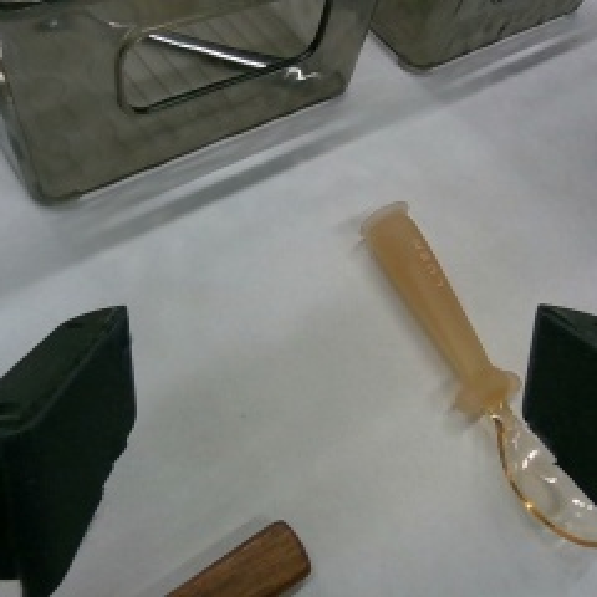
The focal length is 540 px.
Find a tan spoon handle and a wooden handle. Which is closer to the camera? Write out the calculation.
Tan spoon handle: at (404, 254), depth ≈ 19.6 cm
Wooden handle: at (264, 565), depth ≈ 14.3 cm
Compare the depths: 14.3 < 19.6
Answer: wooden handle
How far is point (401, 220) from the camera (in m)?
0.199
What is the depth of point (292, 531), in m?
0.149
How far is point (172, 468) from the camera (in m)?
0.159
